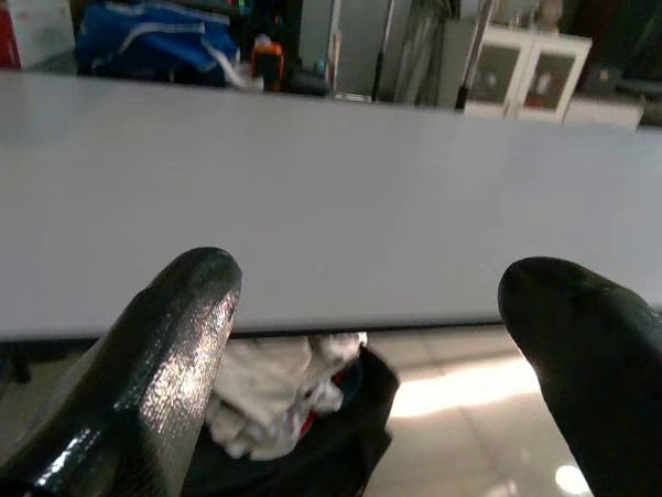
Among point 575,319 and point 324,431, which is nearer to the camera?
point 575,319

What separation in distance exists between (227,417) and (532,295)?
2.666 ft

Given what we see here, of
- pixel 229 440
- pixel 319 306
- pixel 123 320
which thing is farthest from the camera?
pixel 229 440

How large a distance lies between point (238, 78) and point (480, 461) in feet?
3.277

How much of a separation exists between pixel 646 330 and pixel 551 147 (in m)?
0.878

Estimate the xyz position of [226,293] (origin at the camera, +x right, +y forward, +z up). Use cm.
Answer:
(-2.1, 9.1, -0.9)

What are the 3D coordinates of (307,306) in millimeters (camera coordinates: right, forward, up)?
(-15, 302, -39)

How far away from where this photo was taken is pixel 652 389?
6.1 centimetres

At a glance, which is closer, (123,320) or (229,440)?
(123,320)

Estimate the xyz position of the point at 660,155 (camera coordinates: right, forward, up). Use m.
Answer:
(0.648, 0.868, 0.182)

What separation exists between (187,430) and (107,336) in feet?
0.062

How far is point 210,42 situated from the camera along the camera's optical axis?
947 mm

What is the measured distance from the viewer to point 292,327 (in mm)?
281

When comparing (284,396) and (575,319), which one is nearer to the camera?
(575,319)

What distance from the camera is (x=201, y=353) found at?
0.242 ft

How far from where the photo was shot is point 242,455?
2.566ft

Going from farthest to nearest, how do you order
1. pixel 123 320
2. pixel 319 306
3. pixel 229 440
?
pixel 229 440 > pixel 319 306 > pixel 123 320

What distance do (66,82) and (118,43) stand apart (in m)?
0.153

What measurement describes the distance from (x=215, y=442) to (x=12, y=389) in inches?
20.81

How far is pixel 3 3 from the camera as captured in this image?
78.7 cm

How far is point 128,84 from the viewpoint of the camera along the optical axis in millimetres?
825

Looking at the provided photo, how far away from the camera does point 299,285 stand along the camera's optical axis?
0.323 metres

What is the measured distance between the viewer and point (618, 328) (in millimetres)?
69
